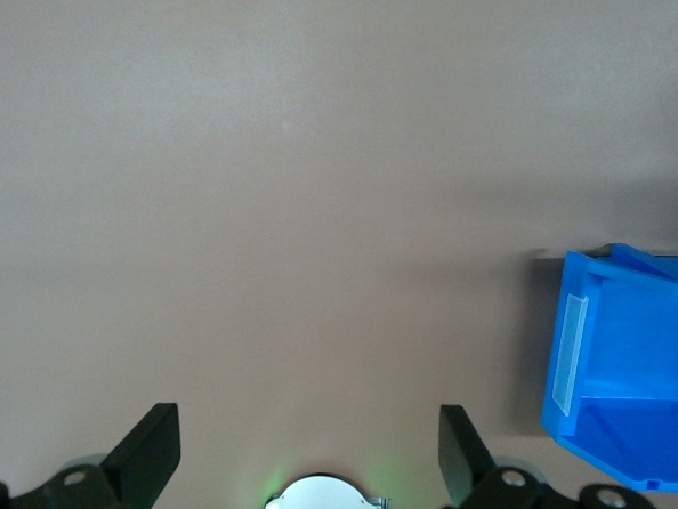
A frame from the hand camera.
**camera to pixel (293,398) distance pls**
64.6 centimeters

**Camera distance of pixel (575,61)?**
49.7 centimeters

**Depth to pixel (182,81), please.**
53.9 centimeters

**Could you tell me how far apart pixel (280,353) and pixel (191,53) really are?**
40.4 centimeters

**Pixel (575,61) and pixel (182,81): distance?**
45.8 centimeters

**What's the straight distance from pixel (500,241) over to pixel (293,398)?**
36.5 centimeters

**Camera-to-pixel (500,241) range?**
55.9 centimeters

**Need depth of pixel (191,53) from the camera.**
52.9 centimeters

